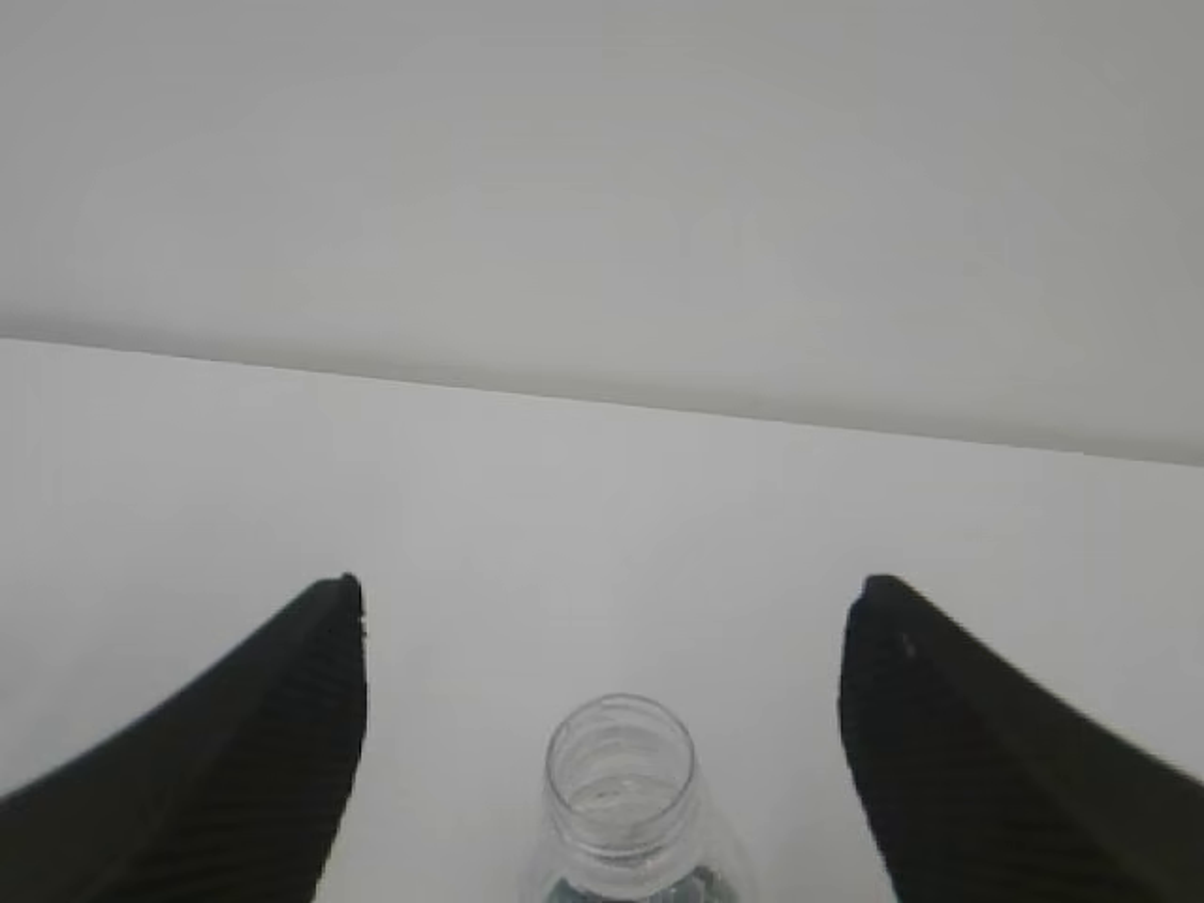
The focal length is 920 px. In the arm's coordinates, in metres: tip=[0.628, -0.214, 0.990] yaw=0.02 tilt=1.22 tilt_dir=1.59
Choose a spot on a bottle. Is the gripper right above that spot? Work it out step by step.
Bottle: pixel (633, 832)
Spot straight below the gripper: (598, 841)
Offset right in the picture ≈ 0.007 m
Offset up in the picture ≈ 0.002 m
Picture right, in the arm's axes = (cos(yaw), sin(yaw)) = (cos(0.02), sin(0.02)) = (1.000, 0.020)
Picture up, in the arm's axes = (-sin(yaw), cos(yaw)) = (-0.020, 1.000)
Move = offset right * picture right + offset up * picture up = 0.007 * (1.000, 0.020) + 0.002 * (-0.020, 1.000) = (0.007, 0.002) m
Target = tip + move = (0.628, -0.214) + (0.007, 0.002) = (0.635, -0.212) m
Distance to move = sqrt(0.007^2 + 0.002^2) = 0.007 m
Lined up (within 0.02 m)? 0.007 < 0.02, so yes
